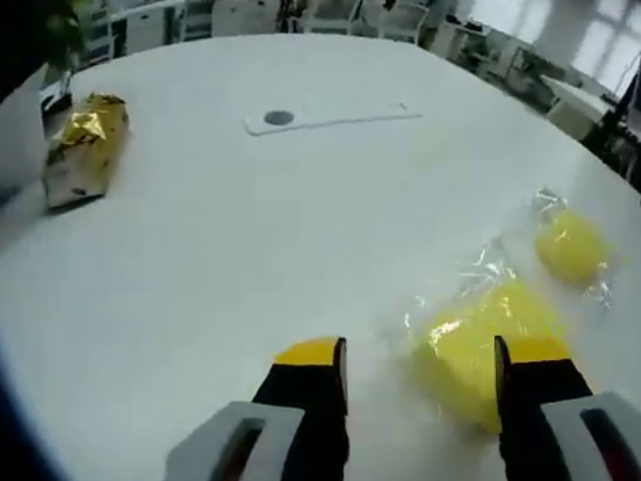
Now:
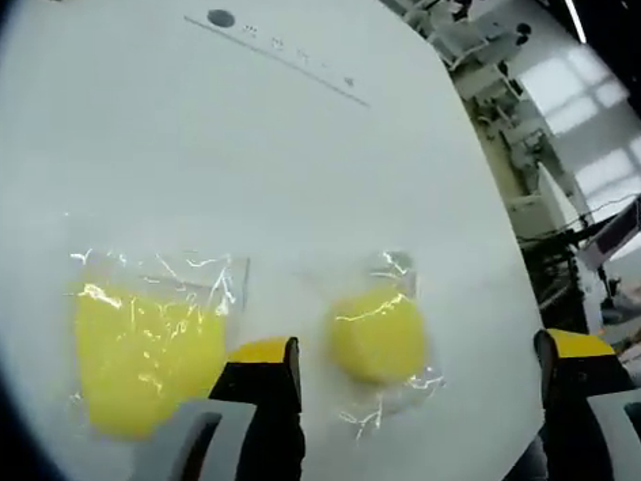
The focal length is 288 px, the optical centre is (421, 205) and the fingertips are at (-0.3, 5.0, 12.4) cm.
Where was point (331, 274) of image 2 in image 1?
[517, 229]
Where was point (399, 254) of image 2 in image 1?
[544, 191]
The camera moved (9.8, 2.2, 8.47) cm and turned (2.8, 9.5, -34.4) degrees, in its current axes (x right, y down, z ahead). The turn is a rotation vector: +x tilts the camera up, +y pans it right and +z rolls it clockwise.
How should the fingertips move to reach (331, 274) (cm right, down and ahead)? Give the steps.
Match in image 1: (517, 229)
Lens distortion: too large to triangulate
Depth by eye ~ 23.1 cm
Right of the camera ~ -7.6 cm
Down from the camera ~ 5.9 cm
Offset = (right, down, depth) - fingertips = (-7.6, 5.9, 23.1) - (-0.3, 5.0, 12.4) = (-7.3, 0.9, 10.7) cm
Between the fingers? no
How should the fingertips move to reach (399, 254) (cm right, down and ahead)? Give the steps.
Match in image 1: (544, 191)
Lens distortion: too large to triangulate
Depth by eye ~ 31.4 cm
Right of the camera = (x - centre x) * depth / focal length = (399 - 421) * 31.4 / 288 = -2.4 cm
Down from the camera = (y - centre y) * depth / focal length = (254 - 205) * 31.4 / 288 = 5.3 cm
Offset = (right, down, depth) - fingertips = (-2.4, 5.3, 31.4) - (-0.3, 5.0, 12.4) = (-2.1, 0.3, 19.0) cm
Between the fingers? no
